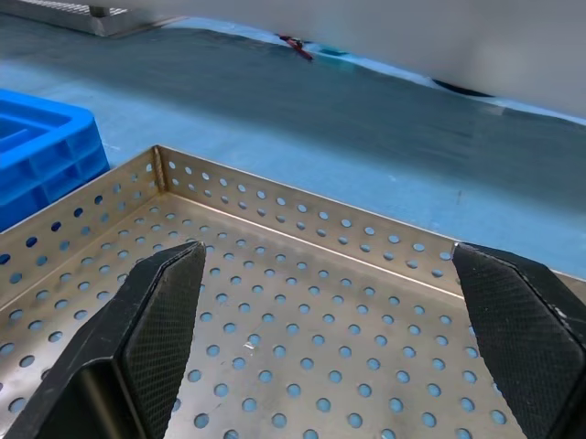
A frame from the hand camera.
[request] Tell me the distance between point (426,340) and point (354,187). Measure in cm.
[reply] ~14.3 cm.
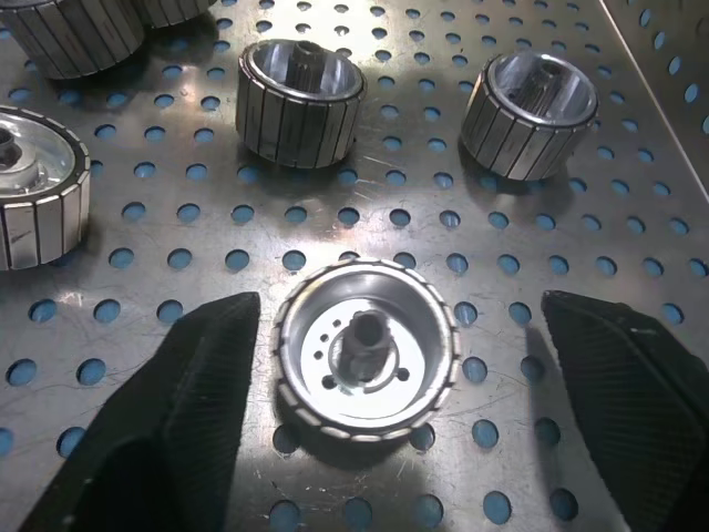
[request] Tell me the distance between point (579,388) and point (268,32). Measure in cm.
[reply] ~16.1 cm.
